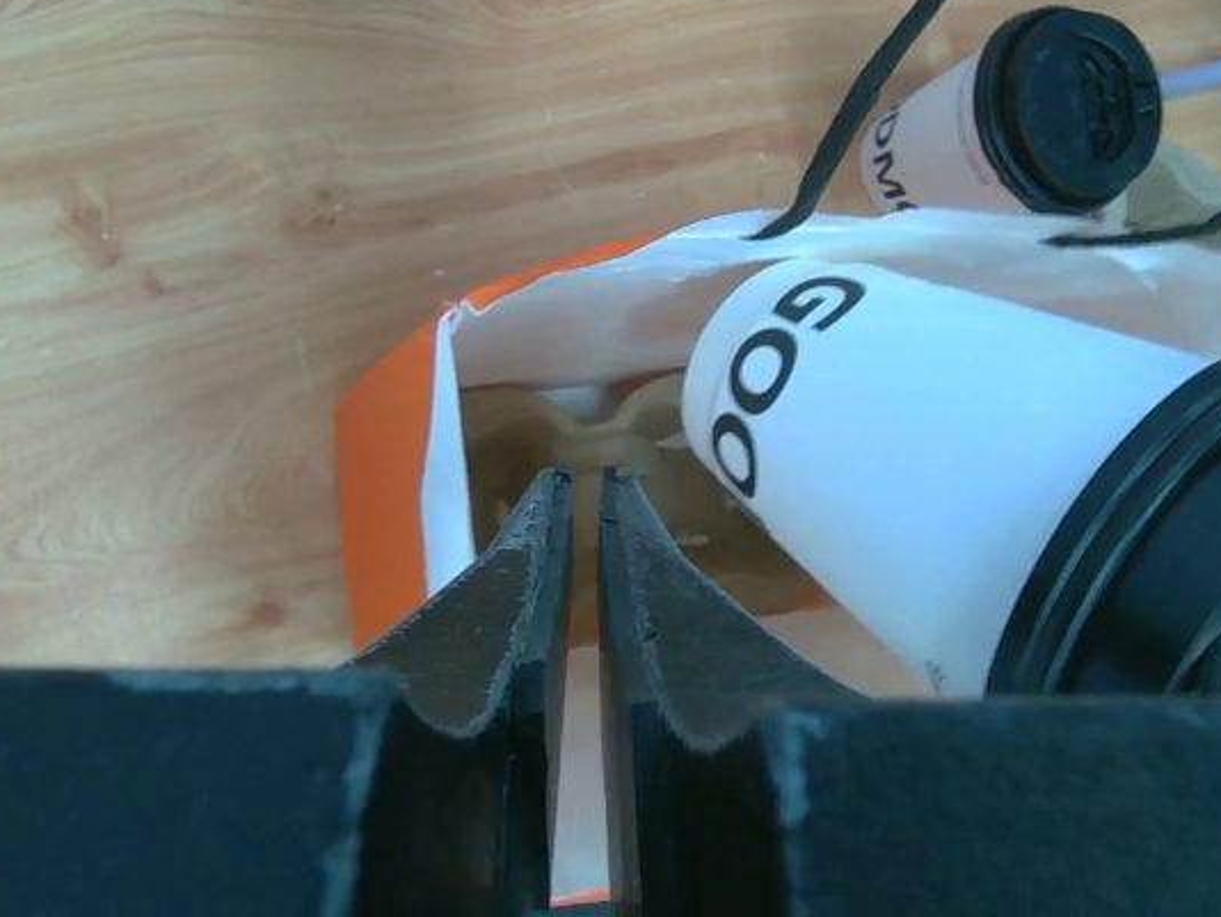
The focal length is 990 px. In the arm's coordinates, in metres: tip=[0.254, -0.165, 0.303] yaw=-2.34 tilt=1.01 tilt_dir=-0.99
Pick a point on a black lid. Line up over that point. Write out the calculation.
Black lid: pixel (1064, 81)
Where the gripper would land: (365, 467)
Gap right in the image ≈ 0.266 m
Gap up in the image ≈ 0.163 m
Image right, in the arm's axes = (cos(yaw), sin(yaw)) = (cos(-2.34), sin(-2.34)) = (-0.696, -0.718)
Image up, in the arm's axes = (-sin(yaw), cos(yaw)) = (0.718, -0.696)
Move = gap right × image right + gap up × image up = 0.266 × (-0.696, -0.718) + 0.163 × (0.718, -0.696) = (-0.068, -0.304) m
New position = tip + move = (0.254, -0.165) + (-0.068, -0.304) = (0.186, -0.469) m
Distance to move = √((-0.068)² + (-0.304)²) = 0.312 m
Lined up to begin with (within 0.02 m)? 0.312 ≥ 0.02, so no
